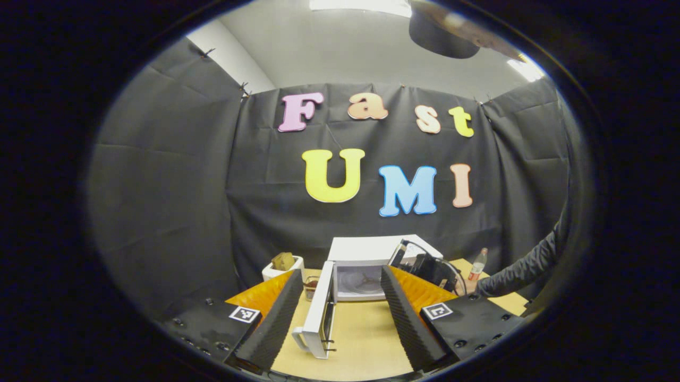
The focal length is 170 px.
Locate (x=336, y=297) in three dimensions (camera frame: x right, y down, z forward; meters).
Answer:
(-0.013, 0.508, 0.612)

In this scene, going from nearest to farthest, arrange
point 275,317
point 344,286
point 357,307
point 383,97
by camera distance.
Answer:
point 275,317
point 357,307
point 344,286
point 383,97

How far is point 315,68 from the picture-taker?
178.7cm

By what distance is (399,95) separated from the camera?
3.159 ft

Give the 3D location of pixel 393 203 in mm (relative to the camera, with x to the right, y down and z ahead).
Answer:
(312, 55, 936)

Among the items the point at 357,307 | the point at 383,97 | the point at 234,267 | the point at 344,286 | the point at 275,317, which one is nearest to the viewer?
the point at 275,317

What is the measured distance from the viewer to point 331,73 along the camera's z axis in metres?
1.866

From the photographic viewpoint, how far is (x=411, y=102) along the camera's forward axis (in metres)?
0.958

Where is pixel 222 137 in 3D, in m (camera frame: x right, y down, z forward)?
(-0.716, -0.398, 0.802)

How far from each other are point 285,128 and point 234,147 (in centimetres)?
36.5

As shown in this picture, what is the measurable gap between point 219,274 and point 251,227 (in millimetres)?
404

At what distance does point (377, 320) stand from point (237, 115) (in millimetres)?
1531

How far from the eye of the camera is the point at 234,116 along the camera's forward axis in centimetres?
88.0

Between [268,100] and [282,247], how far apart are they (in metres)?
1.127

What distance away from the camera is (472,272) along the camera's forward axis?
1.804 feet

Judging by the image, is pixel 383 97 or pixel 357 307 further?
pixel 383 97

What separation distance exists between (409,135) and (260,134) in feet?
3.086

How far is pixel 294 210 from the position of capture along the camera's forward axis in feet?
3.005

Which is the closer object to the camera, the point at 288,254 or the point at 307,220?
the point at 288,254

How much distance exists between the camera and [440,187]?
0.931 meters

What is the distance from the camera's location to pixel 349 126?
950mm

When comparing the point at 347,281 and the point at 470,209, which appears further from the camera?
the point at 470,209

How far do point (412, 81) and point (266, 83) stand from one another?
2242mm
